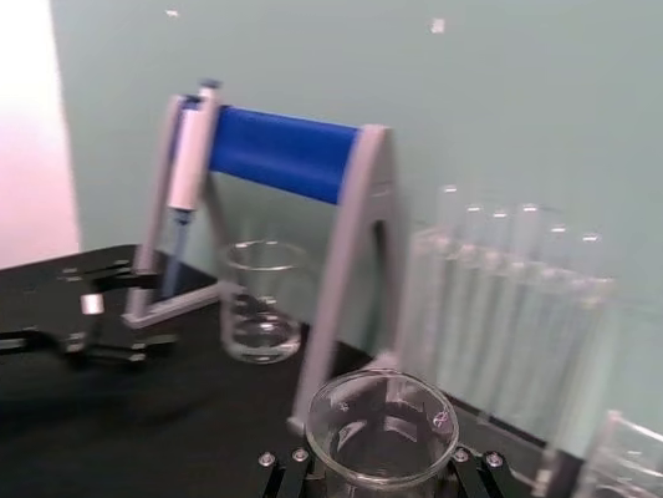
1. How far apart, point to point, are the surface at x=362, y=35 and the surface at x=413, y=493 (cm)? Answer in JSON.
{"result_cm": 46.1}
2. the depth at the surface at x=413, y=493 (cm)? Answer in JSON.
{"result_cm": 13.0}
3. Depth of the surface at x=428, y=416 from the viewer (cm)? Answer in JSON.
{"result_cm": 15.4}
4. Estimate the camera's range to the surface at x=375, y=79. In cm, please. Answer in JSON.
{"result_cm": 49.7}
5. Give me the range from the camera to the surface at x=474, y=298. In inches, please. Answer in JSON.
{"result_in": 18.1}
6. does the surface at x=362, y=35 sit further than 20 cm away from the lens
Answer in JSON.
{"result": true}
